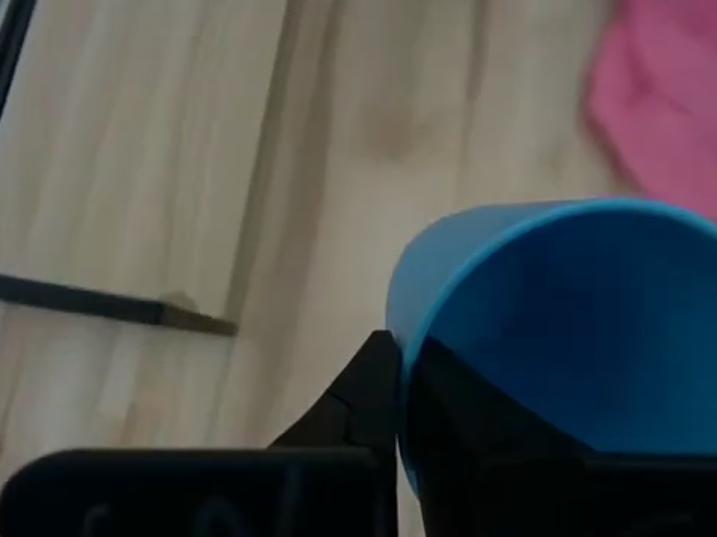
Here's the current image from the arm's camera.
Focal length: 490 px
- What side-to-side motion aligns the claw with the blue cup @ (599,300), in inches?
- Right: 2.4 in
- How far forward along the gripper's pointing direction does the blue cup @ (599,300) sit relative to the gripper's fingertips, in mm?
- About 36 mm
